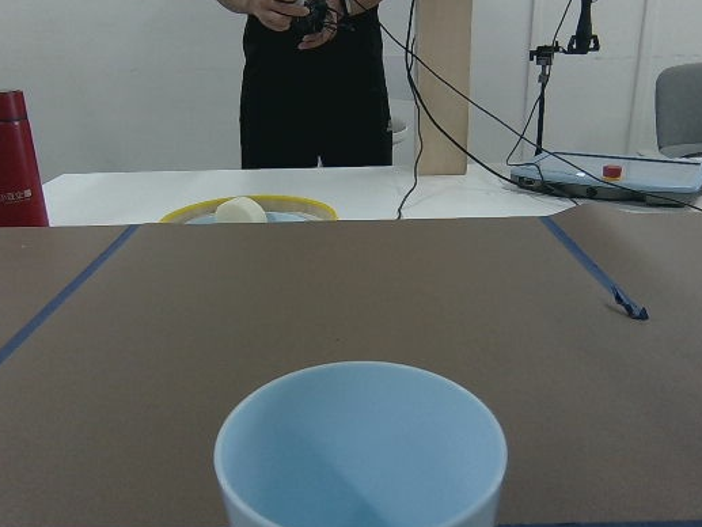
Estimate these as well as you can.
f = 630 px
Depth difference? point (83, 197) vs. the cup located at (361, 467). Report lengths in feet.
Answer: 3.0 feet
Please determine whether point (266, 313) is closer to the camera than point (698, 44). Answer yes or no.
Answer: yes
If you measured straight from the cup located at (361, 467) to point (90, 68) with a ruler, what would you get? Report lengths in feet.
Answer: 8.1 feet
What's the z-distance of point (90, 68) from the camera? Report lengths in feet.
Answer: 7.7 feet
